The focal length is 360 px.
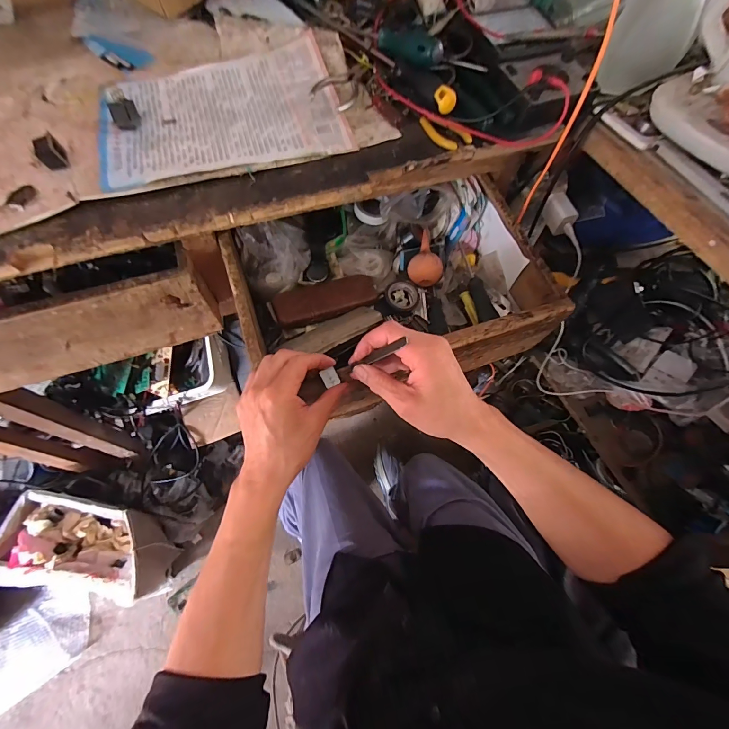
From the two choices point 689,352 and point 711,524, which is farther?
point 689,352

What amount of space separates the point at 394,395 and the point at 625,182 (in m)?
0.400

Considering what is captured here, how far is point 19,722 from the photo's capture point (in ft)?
2.560

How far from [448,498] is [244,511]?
34.5cm

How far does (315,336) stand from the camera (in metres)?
0.469

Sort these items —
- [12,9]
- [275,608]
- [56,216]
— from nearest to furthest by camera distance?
[56,216] → [12,9] → [275,608]

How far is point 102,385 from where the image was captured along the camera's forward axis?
835 mm

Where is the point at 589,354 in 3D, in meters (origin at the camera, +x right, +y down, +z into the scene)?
(0.441, -0.019, 0.705)

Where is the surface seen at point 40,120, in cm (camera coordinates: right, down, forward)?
(-37.8, -28.5, 41.9)

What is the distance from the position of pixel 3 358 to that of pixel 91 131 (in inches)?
11.48

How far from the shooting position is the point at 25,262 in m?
0.349

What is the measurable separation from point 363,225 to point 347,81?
0.181m

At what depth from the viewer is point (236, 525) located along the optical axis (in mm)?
316

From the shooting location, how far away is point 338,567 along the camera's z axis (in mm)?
495

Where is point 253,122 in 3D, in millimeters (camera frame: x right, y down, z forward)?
(-132, -286, 425)

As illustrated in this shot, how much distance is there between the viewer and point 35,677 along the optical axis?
0.814 meters

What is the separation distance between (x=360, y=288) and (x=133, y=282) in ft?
0.922

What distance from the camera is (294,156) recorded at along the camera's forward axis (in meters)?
0.407

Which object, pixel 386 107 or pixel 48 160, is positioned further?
pixel 386 107

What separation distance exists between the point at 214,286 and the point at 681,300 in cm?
81.9

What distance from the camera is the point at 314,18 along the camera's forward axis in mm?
507

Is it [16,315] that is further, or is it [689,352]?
[689,352]

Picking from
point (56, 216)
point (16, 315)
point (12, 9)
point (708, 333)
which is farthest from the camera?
point (708, 333)
